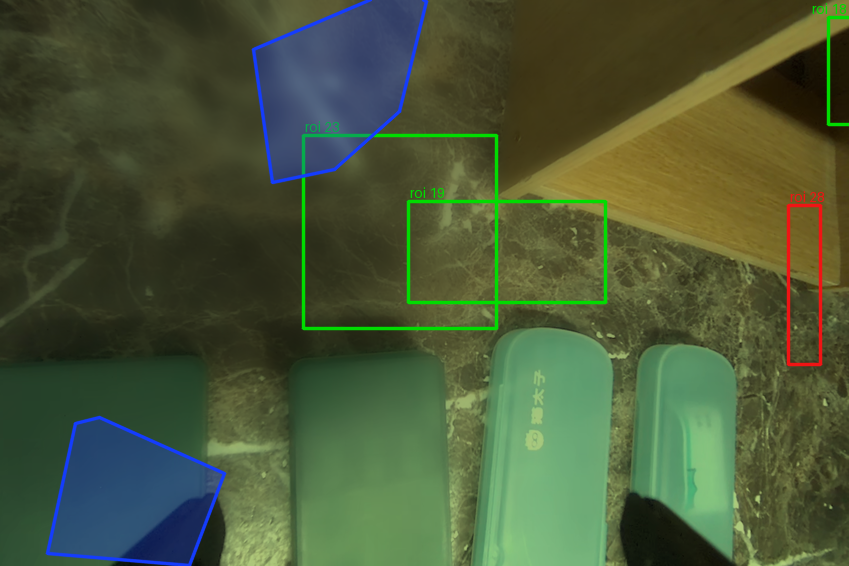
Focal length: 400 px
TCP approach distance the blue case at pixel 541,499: 3.0 inches.
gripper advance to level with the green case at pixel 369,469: 2.2 inches.
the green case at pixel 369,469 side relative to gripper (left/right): Left.
